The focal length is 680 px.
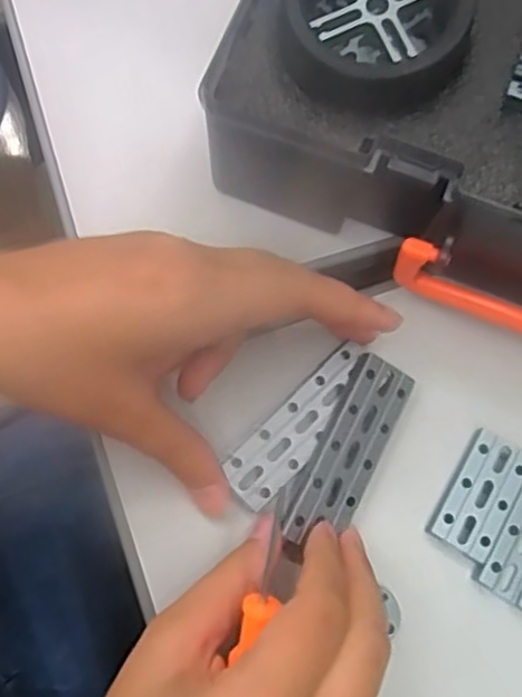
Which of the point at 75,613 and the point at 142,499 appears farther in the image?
the point at 75,613

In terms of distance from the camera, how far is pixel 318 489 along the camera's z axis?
0.878ft

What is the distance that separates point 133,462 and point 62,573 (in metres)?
0.160

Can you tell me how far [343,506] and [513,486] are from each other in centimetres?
6.9

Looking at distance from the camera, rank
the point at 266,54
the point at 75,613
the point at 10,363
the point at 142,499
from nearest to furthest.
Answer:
the point at 10,363
the point at 266,54
the point at 142,499
the point at 75,613

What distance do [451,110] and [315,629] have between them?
183 millimetres

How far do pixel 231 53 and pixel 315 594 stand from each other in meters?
0.192

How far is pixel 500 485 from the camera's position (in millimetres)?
281

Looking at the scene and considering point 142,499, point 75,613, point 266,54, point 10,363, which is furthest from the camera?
point 75,613

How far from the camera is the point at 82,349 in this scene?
0.730 ft

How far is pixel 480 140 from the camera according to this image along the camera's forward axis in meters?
0.244

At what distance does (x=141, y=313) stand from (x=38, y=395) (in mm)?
45

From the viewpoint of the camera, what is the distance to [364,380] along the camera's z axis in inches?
10.87

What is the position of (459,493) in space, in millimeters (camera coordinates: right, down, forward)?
(78, 57, 279)

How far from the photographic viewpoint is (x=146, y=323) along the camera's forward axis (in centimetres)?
22.4

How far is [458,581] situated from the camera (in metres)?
0.279

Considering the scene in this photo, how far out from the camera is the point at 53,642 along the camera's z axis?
0.386 m

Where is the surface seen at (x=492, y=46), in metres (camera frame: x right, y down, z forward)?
(0.085, -0.112, 0.251)

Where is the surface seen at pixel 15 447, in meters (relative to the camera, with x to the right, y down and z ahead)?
(-0.160, 0.064, 0.434)

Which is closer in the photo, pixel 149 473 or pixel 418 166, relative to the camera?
pixel 418 166

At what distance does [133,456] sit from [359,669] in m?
0.119

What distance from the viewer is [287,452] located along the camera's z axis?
0.276 m

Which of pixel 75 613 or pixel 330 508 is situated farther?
pixel 75 613
